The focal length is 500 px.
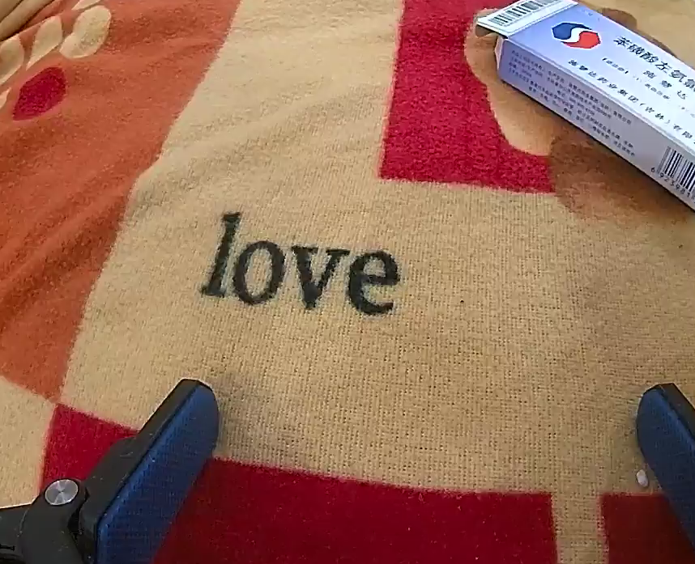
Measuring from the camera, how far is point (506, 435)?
102 millimetres

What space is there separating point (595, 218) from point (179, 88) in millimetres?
161

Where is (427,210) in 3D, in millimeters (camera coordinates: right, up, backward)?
(22, 20, -138)

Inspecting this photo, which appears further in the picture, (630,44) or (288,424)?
(630,44)

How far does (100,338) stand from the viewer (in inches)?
5.08

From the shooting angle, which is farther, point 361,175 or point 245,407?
point 361,175

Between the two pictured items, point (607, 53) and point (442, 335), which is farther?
point (607, 53)

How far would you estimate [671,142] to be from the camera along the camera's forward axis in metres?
0.119

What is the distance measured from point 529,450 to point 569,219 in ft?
0.219

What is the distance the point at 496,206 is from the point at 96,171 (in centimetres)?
13.8

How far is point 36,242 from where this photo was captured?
0.490 feet

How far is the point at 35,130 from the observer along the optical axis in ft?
0.585

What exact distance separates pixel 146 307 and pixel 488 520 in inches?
4.04

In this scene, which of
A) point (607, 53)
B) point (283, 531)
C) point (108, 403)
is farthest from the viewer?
point (607, 53)

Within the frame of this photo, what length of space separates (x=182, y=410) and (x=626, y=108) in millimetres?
145

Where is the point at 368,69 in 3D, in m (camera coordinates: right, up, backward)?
(0.006, 0.079, -0.175)

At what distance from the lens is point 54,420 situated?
11.7cm

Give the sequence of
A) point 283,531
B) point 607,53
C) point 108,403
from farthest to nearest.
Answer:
1. point 607,53
2. point 108,403
3. point 283,531

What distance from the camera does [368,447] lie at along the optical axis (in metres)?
0.106

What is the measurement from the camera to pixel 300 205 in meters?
0.144

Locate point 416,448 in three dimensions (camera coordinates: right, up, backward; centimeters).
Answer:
(1.4, -3.7, -10.4)

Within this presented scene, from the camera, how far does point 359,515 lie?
9.8 centimetres
